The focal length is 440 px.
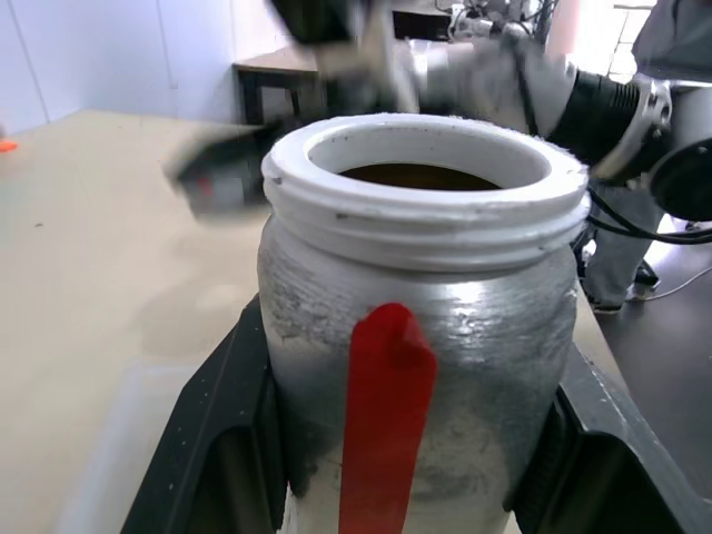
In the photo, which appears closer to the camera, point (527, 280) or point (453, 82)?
point (527, 280)

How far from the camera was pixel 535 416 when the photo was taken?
6.1cm

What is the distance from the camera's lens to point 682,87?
0.895ft

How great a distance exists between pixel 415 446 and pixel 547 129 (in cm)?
27.0

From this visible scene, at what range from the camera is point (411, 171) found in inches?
2.87

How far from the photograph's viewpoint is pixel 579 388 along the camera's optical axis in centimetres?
6.4

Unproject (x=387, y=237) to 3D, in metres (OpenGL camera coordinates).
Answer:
(0.004, 0.004, -0.052)

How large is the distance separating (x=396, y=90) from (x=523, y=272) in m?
0.21

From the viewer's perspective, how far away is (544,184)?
0.185 ft

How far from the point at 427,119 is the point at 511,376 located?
41 mm

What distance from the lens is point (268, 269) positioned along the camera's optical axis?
0.06m

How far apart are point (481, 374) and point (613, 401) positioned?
2.4 cm

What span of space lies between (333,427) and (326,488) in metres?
0.01

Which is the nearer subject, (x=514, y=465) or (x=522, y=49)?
(x=514, y=465)

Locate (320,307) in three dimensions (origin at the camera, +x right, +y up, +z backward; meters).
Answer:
(-0.005, -0.005, -0.057)

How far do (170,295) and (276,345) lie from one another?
0.31 meters

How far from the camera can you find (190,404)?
0.199 ft

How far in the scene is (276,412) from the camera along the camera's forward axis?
0.07m

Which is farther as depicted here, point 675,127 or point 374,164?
point 675,127

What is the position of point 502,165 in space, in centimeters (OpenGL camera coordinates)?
(2.2, 1.6, -6.7)

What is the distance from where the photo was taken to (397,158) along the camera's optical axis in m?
0.07
